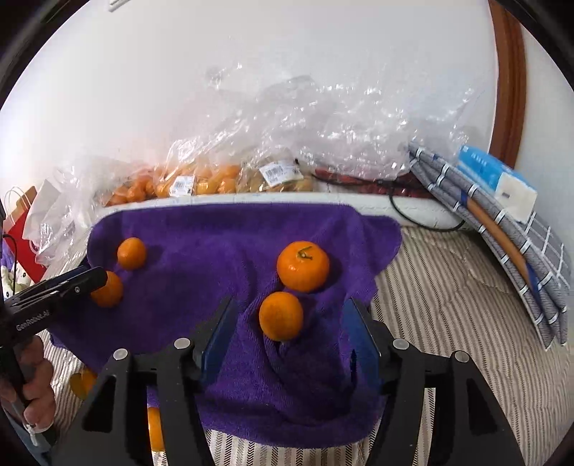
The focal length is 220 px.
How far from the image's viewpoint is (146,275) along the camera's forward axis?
0.208 m

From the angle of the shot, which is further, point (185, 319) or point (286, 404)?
point (185, 319)

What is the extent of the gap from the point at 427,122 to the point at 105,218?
0.535 m

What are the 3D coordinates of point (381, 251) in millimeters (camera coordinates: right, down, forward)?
(89, 7, 204)

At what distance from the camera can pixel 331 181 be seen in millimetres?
317

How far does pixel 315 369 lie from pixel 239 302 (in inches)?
3.34

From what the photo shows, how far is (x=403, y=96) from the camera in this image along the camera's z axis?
28.8cm

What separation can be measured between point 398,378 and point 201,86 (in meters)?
0.448

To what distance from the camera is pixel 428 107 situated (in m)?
0.280

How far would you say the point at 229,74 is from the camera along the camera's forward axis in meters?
0.286

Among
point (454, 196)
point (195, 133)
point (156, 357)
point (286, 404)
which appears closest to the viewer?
point (156, 357)

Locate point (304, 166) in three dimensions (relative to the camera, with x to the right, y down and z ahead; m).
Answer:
(0.020, -0.116, 0.319)

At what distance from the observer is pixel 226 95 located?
0.309 metres

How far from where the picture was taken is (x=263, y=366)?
13.5 cm

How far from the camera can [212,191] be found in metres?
0.297

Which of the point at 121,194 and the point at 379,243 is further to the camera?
the point at 121,194

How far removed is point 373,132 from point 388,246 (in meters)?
0.181

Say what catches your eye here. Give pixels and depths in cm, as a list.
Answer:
- striped bed cover (448,315): 15.5 cm
- smaller orange (281,315): 14.2 cm
- stem (303,255): 16.8 cm
